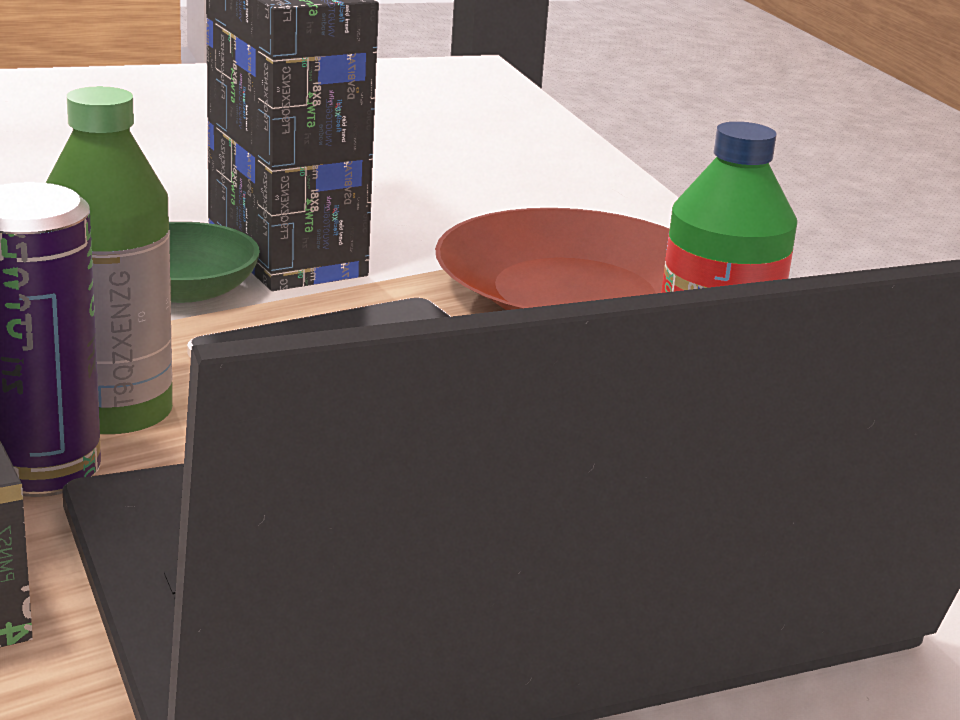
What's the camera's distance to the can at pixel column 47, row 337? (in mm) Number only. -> 680
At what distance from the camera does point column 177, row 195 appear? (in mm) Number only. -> 1074
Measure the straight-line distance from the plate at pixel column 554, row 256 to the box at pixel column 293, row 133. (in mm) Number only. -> 196
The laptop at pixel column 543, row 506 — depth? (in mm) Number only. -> 500
